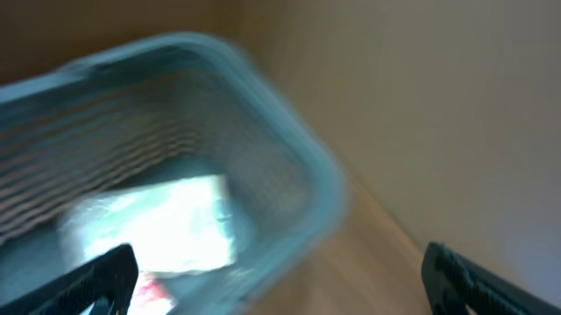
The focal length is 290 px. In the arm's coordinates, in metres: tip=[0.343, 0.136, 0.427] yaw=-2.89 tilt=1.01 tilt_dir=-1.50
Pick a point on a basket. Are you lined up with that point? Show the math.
Basket: at (156, 112)
Where the gripper would land if lowered straight down: (222, 295)
Gap right in the picture ≈ -0.111 m
Gap up in the picture ≈ 0.239 m
Picture right, in the arm's axes = (cos(yaw), sin(yaw)) = (cos(-2.89), sin(-2.89)) = (-0.969, -0.249)
Picture up, in the arm's axes = (-sin(yaw), cos(yaw)) = (0.249, -0.969)
Move = gap right × picture right + gap up × picture up = -0.111 × (-0.969, -0.249) + 0.239 × (0.249, -0.969) = (0.167, -0.204) m
Target = tip + move = (0.343, 0.136) + (0.167, -0.204) = (0.510, -0.068) m
Length of the move = √(0.167² + (-0.204)²) = 0.264 m
Lined up (within 0.02 m)? 0.264 ≥ 0.02, so no
